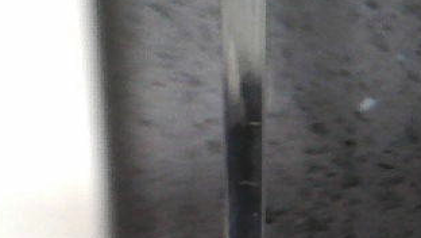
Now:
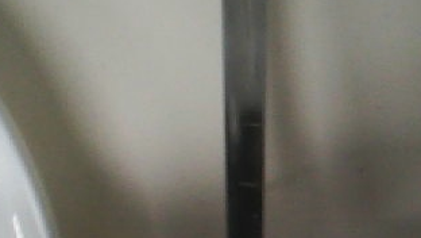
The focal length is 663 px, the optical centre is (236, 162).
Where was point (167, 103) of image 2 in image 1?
out of view
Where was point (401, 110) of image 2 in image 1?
out of view
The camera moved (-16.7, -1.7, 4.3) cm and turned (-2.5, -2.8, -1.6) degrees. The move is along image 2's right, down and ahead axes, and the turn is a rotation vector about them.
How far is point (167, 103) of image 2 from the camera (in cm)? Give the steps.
Same point in image 1: out of view, so can't triangulate
Depth ≈ 13.4 cm
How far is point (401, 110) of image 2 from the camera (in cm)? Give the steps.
Same point in image 1: out of view, so can't triangulate
Depth ≈ 12.9 cm
